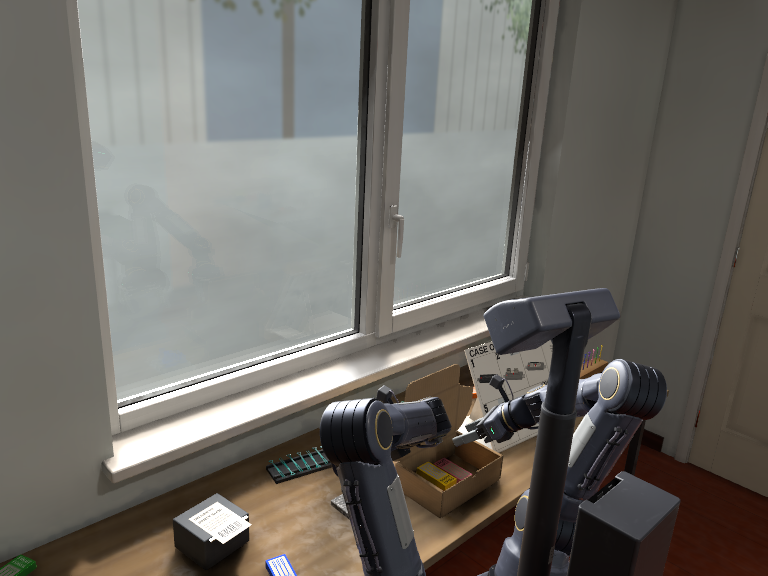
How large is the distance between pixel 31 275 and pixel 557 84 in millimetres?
1900

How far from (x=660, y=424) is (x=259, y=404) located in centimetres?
227.8

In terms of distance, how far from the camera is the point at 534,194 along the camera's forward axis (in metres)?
2.47

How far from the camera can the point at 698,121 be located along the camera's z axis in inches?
108.48

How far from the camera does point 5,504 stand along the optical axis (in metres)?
1.30

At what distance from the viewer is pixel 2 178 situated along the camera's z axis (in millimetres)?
1139

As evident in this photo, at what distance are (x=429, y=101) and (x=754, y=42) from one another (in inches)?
85.34

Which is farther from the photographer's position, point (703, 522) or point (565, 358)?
point (703, 522)

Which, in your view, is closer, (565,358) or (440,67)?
(565,358)

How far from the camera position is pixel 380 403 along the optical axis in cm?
94.5

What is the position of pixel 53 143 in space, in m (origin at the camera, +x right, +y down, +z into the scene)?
(-0.618, -0.270, 1.182)

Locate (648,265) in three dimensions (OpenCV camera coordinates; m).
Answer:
(1.273, -0.108, 3.040)

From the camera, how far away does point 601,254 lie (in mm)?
2865

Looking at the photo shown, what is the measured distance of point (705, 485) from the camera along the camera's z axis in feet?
9.60

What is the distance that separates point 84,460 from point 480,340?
142.1 centimetres

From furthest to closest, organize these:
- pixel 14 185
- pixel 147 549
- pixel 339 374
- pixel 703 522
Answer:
1. pixel 703 522
2. pixel 339 374
3. pixel 147 549
4. pixel 14 185

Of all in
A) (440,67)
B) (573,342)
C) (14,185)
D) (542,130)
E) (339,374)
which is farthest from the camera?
(440,67)

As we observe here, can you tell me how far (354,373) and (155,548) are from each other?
0.73 m

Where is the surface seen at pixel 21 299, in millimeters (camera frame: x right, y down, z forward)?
(-697, 22, 1216)

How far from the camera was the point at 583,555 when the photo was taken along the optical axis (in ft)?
2.93

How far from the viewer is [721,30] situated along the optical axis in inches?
103.30

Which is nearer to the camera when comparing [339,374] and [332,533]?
[332,533]

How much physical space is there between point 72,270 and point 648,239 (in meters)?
2.58
